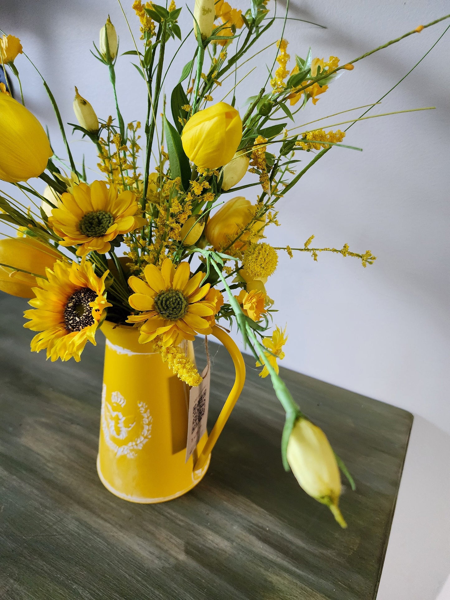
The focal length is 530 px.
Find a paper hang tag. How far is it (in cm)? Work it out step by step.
Position in the image: (197, 411)
Opposite edges: (187, 462), (208, 356)
Size in pixels = √((208 − 187)² + (462 − 356)²) = 108 px
Physical size ≈ 12.5 cm
Depth = focal length × physical size ÷ size in pixels = 530 × 12.5 ÷ 108 = 61.3 cm
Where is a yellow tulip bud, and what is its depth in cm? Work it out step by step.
Position in the image: (315, 465)
Opposite edges: (297, 420), (341, 526)
Size in pixels = √((341 − 297)² + (526 − 420)²) = 115 px
Physical size ≈ 7.4 cm
Depth = focal length × physical size ÷ size in pixels = 530 × 7.4 ÷ 115 = 34.1 cm
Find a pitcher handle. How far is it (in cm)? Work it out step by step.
Position in the image: (229, 398)
Opposite edges: (202, 468), (234, 343)
Size in pixels = √((234 − 202)² + (468 − 343)²) = 129 px
Physical size ≈ 13.7 cm
Depth = focal length × physical size ÷ size in pixels = 530 × 13.7 ÷ 129 = 56.3 cm
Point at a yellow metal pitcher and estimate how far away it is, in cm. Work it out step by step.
Position in the image: (151, 420)
Opposite edges: (135, 328), (151, 501)
Size in pixels = √((151 − 135)² + (501 − 328)²) = 174 px
Physical size ≈ 19.4 cm
Depth = focal length × physical size ÷ size in pixels = 530 × 19.4 ÷ 174 = 59.1 cm
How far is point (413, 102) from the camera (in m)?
0.662
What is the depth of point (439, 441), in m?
0.845
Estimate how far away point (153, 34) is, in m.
0.472
